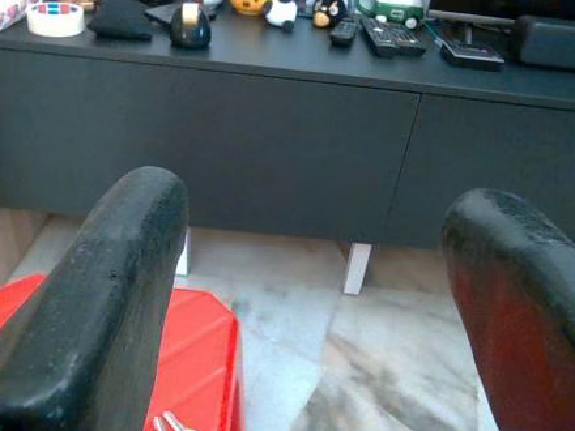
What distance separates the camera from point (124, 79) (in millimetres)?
844

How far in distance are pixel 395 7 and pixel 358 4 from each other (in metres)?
0.084

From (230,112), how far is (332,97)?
6.70 inches

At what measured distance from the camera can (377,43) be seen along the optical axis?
932 mm

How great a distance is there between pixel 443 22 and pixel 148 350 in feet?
3.730

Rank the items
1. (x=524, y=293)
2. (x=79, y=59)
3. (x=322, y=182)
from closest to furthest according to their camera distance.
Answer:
(x=524, y=293) < (x=79, y=59) < (x=322, y=182)

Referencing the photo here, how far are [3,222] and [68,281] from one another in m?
1.153

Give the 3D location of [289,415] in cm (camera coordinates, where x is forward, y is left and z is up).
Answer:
(96.7, -0.4, -35.4)

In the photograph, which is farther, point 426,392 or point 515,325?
point 426,392

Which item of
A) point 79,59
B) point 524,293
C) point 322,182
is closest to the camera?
point 524,293

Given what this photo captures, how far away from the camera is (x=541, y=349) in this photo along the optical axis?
7.1 cm

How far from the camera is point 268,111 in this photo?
2.874ft

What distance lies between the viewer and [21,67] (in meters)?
0.830

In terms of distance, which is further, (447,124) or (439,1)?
(439,1)

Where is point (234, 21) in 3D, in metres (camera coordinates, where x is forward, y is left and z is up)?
(1.004, 0.101, 0.374)

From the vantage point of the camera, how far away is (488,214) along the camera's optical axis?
8.8 centimetres

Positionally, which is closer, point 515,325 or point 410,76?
point 515,325

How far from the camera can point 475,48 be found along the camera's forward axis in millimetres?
972

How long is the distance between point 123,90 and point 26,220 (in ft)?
1.611

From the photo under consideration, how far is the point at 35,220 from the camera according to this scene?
1223 mm

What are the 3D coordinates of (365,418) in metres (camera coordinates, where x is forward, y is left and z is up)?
(0.979, -0.139, -0.362)

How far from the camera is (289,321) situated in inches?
44.99

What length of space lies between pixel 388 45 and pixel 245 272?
0.603 metres
